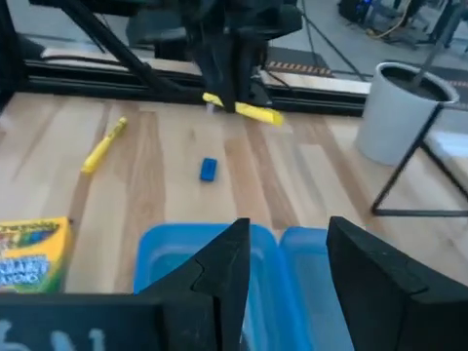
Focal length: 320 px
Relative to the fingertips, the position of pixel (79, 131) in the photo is higher.
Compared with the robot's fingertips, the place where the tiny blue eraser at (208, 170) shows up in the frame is higher.
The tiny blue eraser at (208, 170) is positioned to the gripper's left.
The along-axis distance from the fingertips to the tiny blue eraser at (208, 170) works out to 12.9 inches.
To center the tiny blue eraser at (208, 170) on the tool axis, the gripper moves 3.3 inches left and 3.6 inches down.
